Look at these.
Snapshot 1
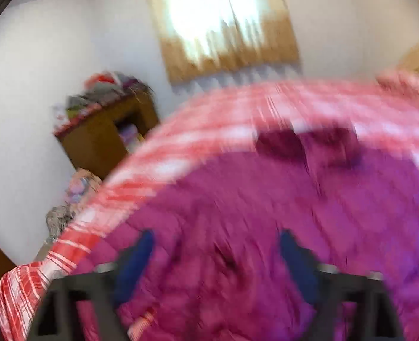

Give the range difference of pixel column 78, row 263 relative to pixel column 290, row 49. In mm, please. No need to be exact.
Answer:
-1269
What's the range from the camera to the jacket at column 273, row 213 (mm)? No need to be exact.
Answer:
219
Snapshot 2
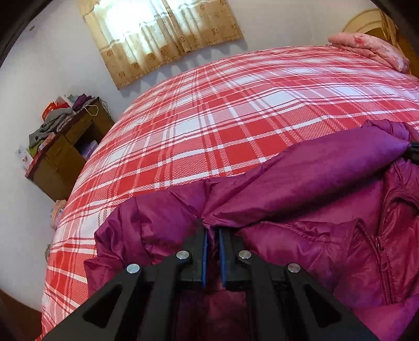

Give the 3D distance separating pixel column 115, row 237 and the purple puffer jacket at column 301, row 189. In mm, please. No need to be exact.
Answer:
147
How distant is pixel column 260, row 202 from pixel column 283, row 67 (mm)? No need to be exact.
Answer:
479
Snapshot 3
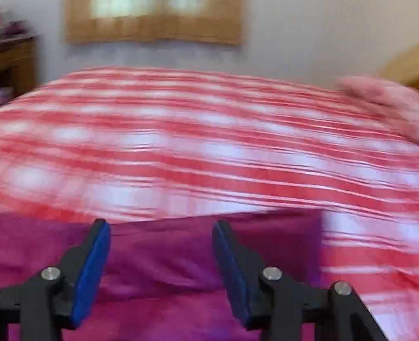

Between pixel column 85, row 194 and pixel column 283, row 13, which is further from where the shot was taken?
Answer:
pixel column 283, row 13
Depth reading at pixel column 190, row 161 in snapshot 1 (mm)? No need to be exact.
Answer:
440
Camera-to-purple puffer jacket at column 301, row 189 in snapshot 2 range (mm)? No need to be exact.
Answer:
92
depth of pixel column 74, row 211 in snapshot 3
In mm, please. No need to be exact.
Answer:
306
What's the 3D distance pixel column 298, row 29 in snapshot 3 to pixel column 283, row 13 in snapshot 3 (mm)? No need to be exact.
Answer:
177
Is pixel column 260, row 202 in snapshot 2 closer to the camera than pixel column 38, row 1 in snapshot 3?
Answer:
Yes
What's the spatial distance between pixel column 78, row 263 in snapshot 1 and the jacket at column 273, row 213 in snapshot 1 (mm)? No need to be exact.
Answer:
321
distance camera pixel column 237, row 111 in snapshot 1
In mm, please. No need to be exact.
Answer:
713
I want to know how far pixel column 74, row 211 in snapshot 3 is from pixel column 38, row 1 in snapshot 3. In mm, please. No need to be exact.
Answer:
2408
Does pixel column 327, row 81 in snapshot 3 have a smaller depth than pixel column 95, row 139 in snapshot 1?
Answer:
No
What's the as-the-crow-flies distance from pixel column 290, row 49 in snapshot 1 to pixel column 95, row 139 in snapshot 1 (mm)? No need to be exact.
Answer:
2075
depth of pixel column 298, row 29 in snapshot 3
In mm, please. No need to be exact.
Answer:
1739
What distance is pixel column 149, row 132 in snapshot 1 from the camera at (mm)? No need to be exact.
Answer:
2145
